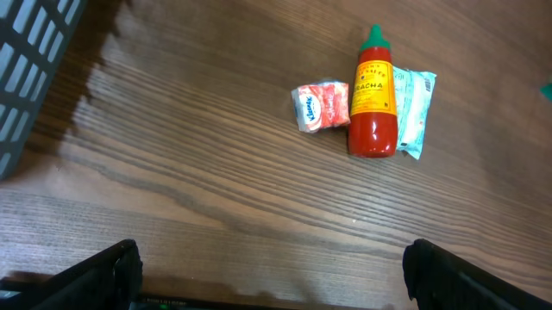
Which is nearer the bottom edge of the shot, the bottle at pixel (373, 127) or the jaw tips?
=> the jaw tips
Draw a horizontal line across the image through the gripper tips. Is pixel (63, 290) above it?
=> no
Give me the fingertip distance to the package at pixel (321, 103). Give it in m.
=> about 0.27 meters
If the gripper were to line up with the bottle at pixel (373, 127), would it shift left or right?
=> right
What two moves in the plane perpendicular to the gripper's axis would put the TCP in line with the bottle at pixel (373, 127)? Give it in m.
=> right: 0.12 meters / down: 0.05 meters
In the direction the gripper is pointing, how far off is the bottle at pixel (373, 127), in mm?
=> about 246 millimeters
